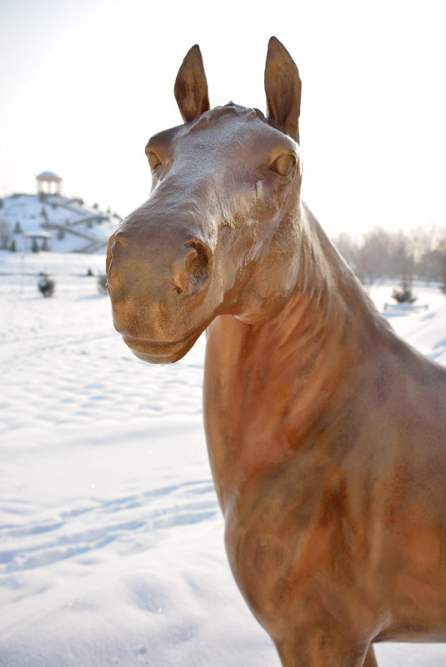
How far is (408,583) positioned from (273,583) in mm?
356

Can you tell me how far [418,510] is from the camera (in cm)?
121

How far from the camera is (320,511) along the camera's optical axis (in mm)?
1179

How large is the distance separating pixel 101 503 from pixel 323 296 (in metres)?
3.34

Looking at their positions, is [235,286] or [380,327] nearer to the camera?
[235,286]

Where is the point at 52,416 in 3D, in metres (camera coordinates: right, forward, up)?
(-2.08, 5.71, -1.02)

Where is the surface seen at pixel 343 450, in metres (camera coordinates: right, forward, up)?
(0.31, 1.22, -0.31)

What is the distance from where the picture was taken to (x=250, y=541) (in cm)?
121

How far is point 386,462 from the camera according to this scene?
1.22 metres

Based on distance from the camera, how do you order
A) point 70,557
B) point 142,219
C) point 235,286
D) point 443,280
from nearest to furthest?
point 142,219, point 235,286, point 70,557, point 443,280

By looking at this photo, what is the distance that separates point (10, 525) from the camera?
11.7ft

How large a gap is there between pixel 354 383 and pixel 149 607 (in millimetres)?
1994

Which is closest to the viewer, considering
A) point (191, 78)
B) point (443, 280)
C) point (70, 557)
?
point (191, 78)

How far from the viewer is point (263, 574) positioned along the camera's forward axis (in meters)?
1.18

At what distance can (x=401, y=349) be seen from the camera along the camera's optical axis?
4.57ft

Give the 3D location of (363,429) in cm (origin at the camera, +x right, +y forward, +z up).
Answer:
(37, 124, -25)

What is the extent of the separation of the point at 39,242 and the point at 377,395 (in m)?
69.4

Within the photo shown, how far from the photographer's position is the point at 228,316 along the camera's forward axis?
1334 millimetres

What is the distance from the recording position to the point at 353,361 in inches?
51.5

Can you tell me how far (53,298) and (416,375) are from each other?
2028 centimetres

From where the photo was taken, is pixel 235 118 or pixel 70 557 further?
pixel 70 557

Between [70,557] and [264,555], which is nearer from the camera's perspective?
[264,555]

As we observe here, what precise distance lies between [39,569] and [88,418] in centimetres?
275
